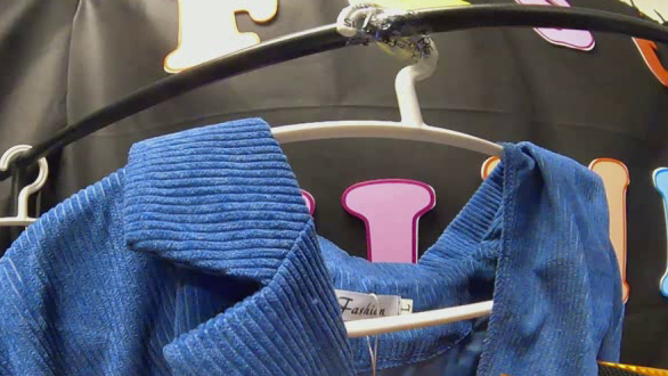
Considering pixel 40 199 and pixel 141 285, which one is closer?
pixel 141 285

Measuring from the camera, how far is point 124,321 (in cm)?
9.4

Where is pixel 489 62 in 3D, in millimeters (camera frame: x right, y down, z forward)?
(272, -249, 548)

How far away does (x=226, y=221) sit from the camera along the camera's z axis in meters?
0.104

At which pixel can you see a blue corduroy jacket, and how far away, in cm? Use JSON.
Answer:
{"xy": [213, 294], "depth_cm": 10.1}

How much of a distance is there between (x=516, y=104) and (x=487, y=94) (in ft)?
0.179

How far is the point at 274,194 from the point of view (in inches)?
4.49

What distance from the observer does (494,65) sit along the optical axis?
0.546m

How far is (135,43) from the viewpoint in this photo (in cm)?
60.4

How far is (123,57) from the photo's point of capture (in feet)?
1.961

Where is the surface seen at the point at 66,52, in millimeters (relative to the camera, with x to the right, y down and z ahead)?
(-546, -382, 599)

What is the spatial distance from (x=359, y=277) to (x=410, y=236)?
12.21 inches

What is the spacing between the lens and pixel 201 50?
0.570 m

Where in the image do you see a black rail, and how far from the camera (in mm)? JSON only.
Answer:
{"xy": [202, 73], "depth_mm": 211}

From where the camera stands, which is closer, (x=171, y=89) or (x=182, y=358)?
(x=182, y=358)

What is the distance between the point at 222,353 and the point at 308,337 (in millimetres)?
28

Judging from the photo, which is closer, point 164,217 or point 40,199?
point 164,217

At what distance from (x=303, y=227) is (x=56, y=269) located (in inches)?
3.40

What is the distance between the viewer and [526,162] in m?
0.177
